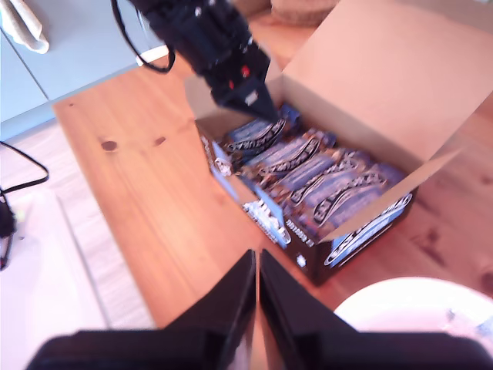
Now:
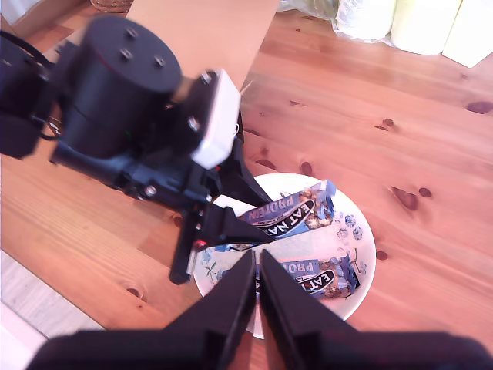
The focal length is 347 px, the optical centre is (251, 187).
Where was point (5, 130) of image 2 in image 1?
moved
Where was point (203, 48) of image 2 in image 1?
[395, 92]
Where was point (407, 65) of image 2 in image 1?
out of view
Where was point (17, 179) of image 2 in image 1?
[155, 179]
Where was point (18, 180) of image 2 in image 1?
[155, 180]
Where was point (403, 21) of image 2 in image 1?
out of view
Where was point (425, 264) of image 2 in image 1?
out of view
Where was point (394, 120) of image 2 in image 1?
out of view
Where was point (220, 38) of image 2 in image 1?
[423, 84]
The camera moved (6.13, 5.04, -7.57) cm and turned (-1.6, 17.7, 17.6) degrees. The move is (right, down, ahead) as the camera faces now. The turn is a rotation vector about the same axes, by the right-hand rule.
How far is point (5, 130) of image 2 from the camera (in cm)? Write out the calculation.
Same point in image 1: it moved, so can't triangulate
Estimated depth ~ 21.1 cm
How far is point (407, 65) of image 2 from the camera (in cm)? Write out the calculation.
Same point in image 1: out of view, so can't triangulate
Estimated depth ~ 60.5 cm
